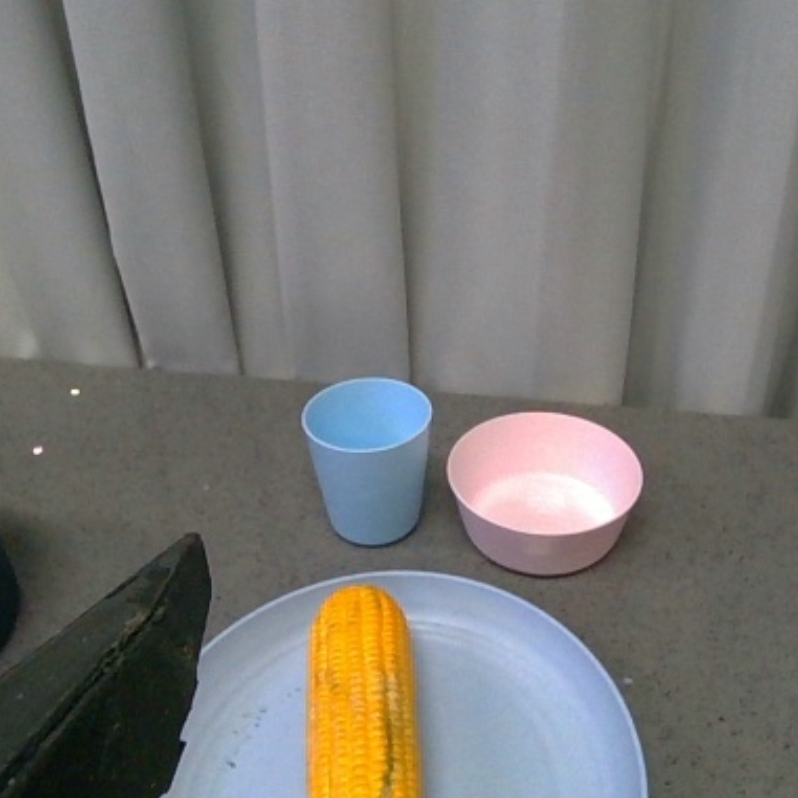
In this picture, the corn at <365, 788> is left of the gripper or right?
left
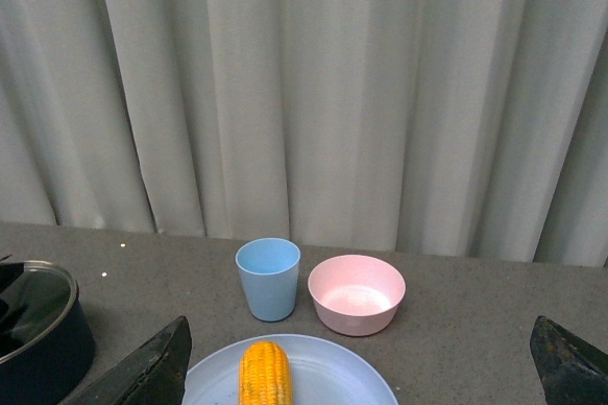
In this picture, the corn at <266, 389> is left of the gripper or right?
left
